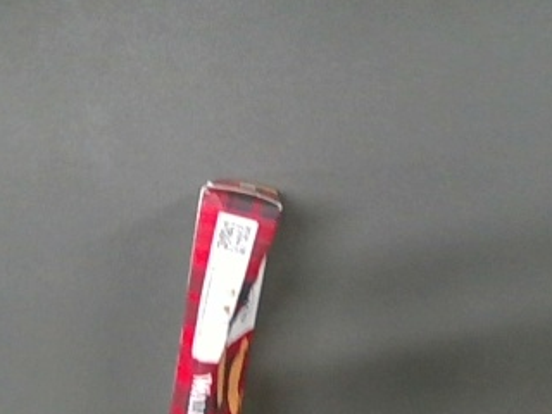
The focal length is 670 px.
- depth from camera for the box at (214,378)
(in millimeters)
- I'd estimate 329 millimeters.
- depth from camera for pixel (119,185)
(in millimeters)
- I'd estimate 423 millimeters.
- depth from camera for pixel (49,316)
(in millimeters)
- I'd estimate 428 millimeters.
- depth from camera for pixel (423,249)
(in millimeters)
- I'd estimate 429 millimeters.
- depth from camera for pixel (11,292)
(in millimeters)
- I'd estimate 426 millimeters.
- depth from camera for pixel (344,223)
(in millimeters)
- I'd estimate 427 millimeters.
